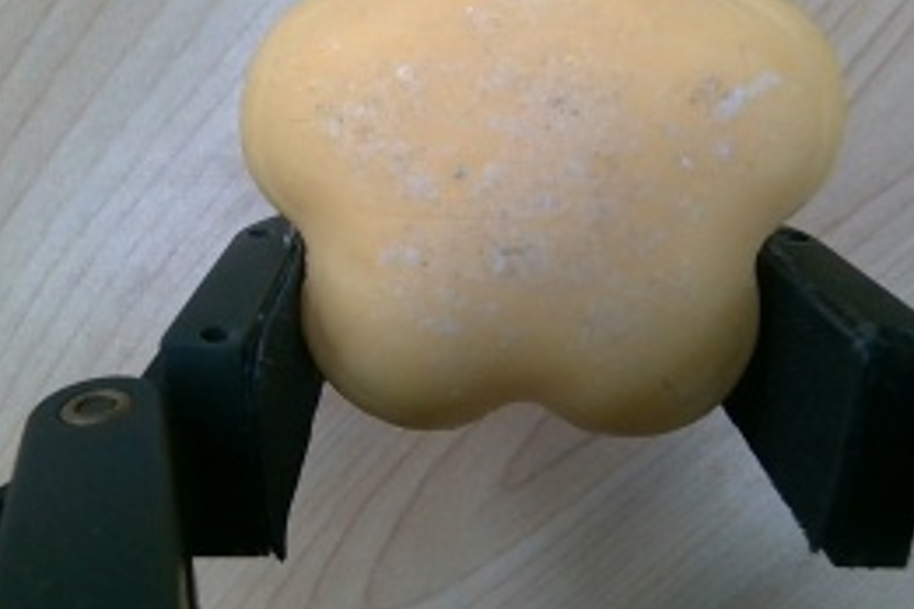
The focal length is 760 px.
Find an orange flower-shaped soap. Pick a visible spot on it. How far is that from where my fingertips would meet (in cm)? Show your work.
Where the fingertips would meet: pixel (509, 272), depth: about 11.2 cm
Orange flower-shaped soap: pixel (548, 110), depth: about 6.5 cm
Ahead = object depth - fingertip depth = 6.5 - 11.2 = -4.7 cm
Right of the fingertips: about -0.1 cm
Down from the fingertips: about -1.5 cm
Total distance = sqrt(ahead^2 + right^2 + down^2) = sqrt((-4.7)^2 + (-0.1)^2 + (-1.5)^2) = 4.9 cm
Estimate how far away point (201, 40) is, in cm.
14.0
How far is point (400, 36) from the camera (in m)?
0.067
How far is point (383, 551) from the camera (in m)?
0.152
